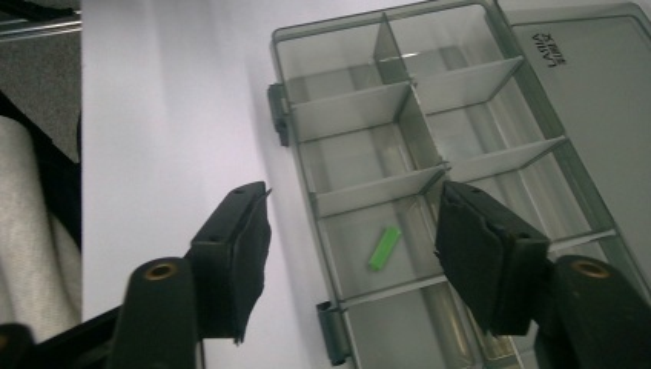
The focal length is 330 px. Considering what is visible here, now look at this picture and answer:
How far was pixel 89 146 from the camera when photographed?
20.6 centimetres

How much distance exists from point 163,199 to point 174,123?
4.9cm

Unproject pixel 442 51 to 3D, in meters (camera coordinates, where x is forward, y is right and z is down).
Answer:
(0.226, 0.080, -0.090)

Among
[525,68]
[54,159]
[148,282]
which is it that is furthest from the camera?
[54,159]

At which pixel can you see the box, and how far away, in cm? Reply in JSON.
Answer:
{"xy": [338, 116], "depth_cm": 18.4}

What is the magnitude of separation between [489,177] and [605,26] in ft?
0.47

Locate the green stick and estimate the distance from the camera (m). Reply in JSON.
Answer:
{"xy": [384, 248], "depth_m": 0.183}

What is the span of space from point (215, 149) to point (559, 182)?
20.8cm

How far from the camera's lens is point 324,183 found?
19.8 cm

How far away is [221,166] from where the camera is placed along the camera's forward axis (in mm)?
201

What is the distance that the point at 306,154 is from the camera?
203 mm

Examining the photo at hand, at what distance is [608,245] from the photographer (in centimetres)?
15.1

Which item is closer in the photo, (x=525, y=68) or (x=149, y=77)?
(x=525, y=68)

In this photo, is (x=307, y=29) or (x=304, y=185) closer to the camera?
(x=304, y=185)

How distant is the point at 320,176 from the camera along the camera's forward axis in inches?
7.84

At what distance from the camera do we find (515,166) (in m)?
0.19

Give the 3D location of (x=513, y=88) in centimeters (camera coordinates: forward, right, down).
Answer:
(21.7, 12.3, -6.3)

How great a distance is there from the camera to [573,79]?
21.3 cm

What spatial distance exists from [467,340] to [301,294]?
8.9 cm
